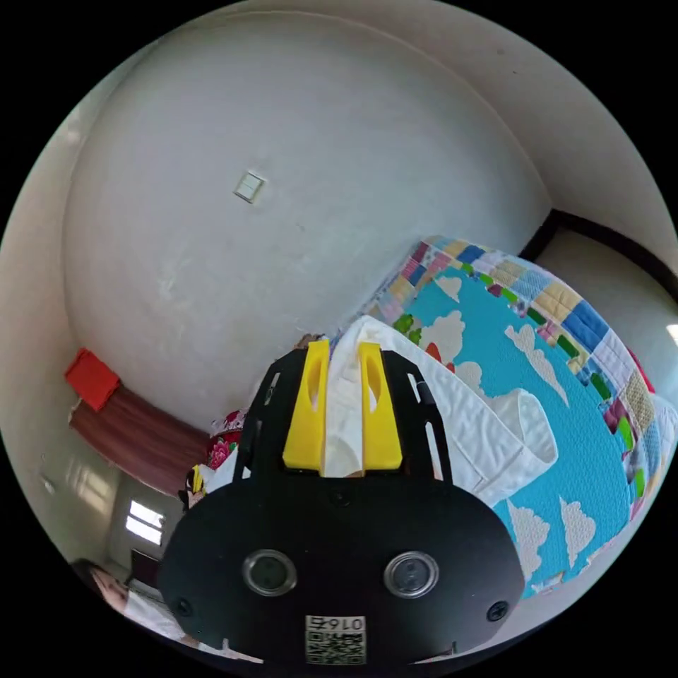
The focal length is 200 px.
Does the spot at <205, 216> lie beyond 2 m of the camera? nope
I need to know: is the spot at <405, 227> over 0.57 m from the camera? yep
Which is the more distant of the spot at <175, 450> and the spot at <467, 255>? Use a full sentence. Of the two, the spot at <175, 450> and the spot at <467, 255>, the farther is the spot at <175, 450>.
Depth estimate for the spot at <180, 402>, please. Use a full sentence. The spot at <180, 402> is at a depth of 1.633 m.
